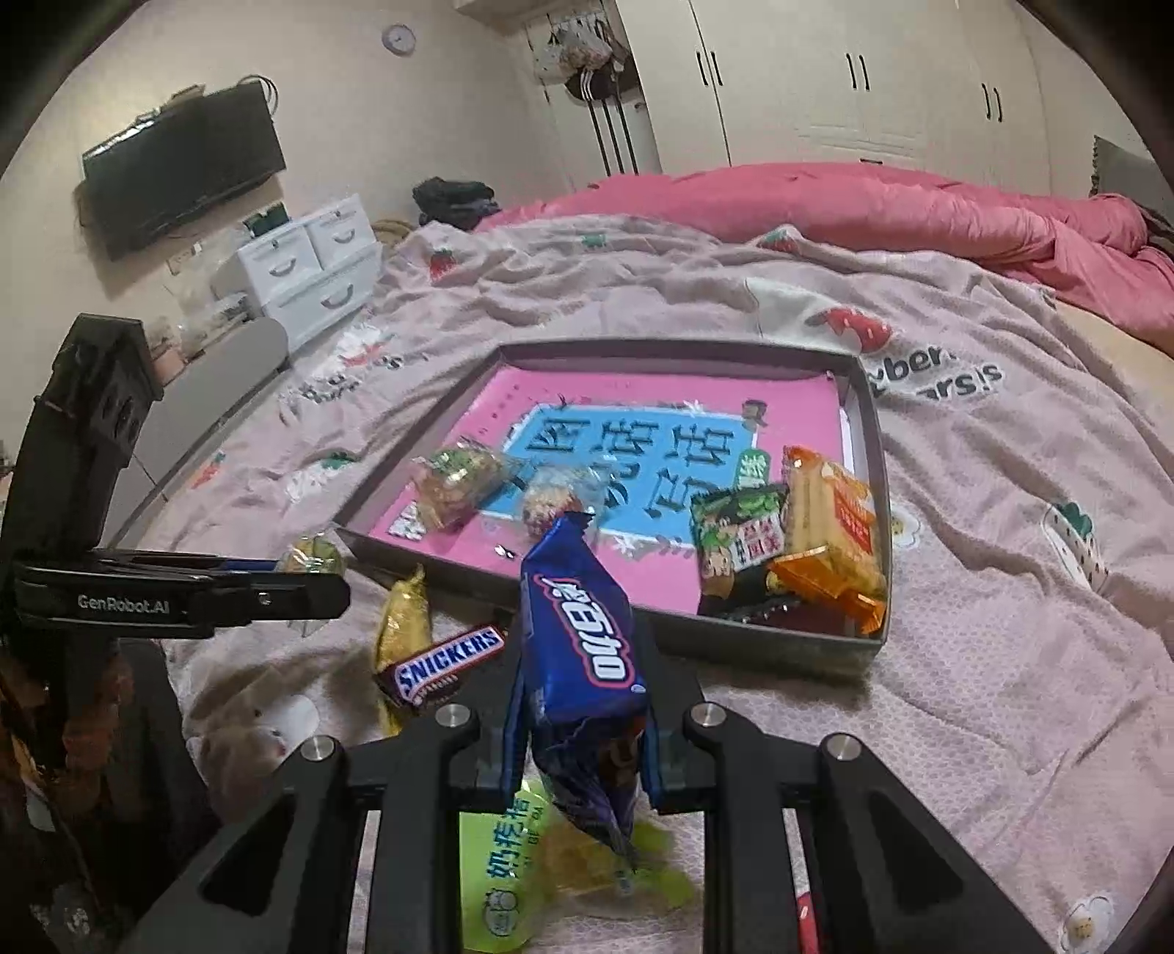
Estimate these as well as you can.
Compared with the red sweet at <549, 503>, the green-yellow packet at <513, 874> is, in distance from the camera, closer.
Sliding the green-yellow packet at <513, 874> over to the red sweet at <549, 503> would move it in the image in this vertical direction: up.
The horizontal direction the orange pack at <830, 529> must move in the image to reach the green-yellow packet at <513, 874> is left.
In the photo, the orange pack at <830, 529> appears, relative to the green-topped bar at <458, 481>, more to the right.
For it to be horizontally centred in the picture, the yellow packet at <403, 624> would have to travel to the right.
